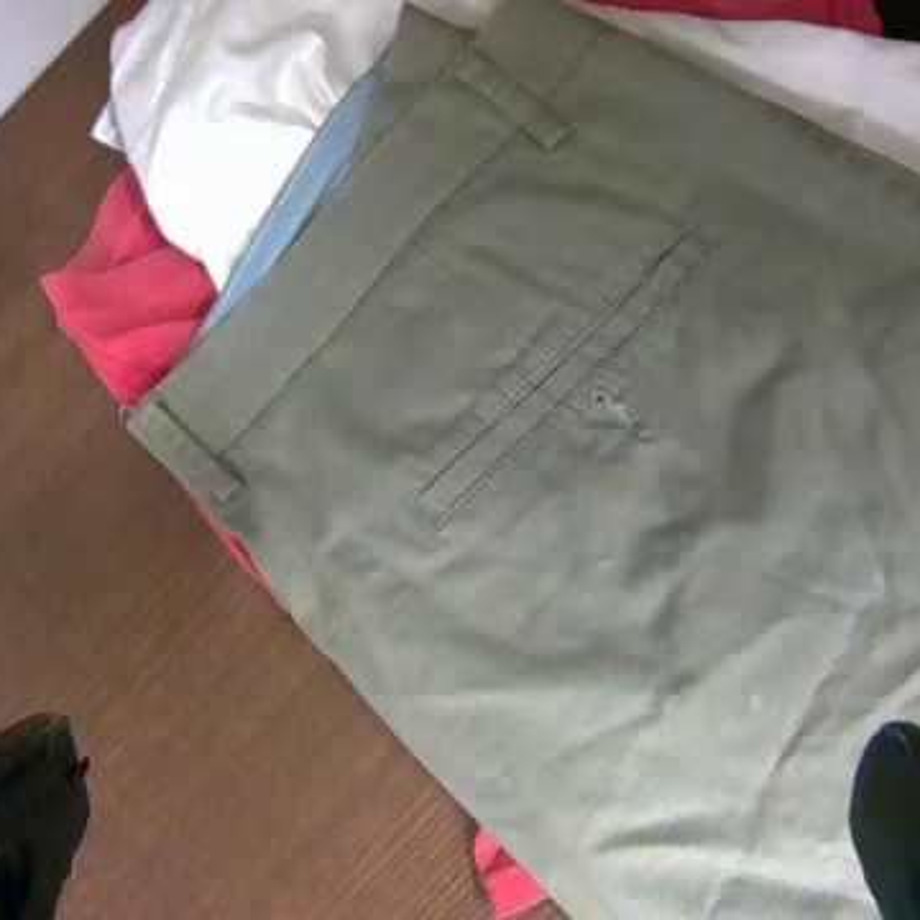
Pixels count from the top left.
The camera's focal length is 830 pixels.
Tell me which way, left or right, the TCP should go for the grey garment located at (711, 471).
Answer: Right, no doubt.
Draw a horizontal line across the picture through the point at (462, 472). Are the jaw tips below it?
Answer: Yes.
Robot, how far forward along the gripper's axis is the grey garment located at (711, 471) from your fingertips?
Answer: The grey garment located at (711, 471) is 16.9 centimetres ahead.
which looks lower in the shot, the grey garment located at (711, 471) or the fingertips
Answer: In the shot, the fingertips appear lower than the grey garment located at (711, 471).
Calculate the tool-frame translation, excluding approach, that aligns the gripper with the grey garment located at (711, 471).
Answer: The alignment correction needed for the grey garment located at (711, 471) in the gripper's frame is 7.7 centimetres to the right and 4.4 centimetres down.
